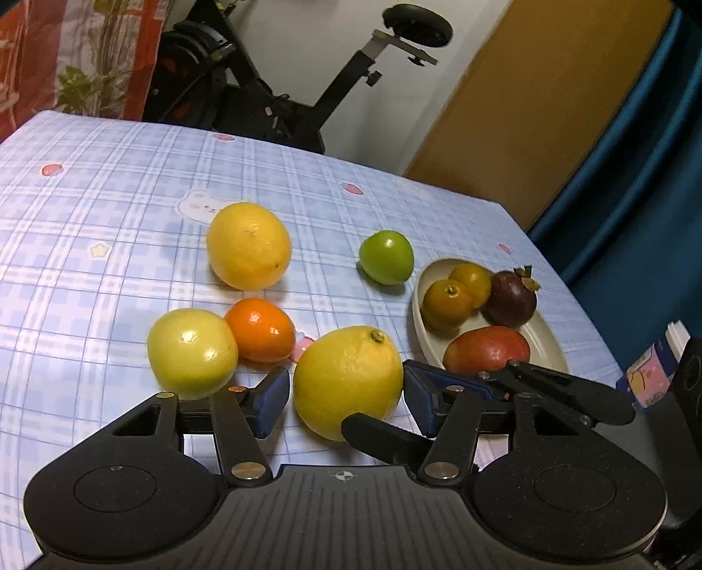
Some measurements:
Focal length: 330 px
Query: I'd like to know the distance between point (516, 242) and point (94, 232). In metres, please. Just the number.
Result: 0.601
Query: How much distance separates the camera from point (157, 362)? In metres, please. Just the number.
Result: 0.127
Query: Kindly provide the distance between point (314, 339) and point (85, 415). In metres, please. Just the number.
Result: 0.151
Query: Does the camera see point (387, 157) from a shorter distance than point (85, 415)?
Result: no
